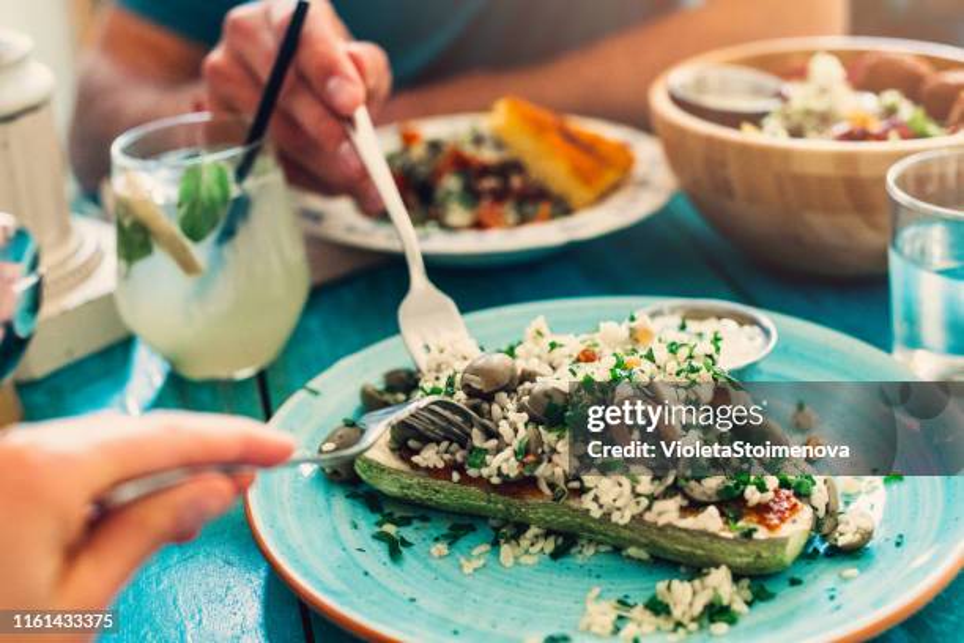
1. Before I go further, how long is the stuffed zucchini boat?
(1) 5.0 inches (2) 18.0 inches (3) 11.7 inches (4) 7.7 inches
4
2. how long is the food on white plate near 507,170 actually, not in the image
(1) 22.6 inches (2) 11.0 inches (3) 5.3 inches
3
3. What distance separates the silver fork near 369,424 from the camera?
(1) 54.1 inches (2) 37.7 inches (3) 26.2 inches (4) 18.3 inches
3
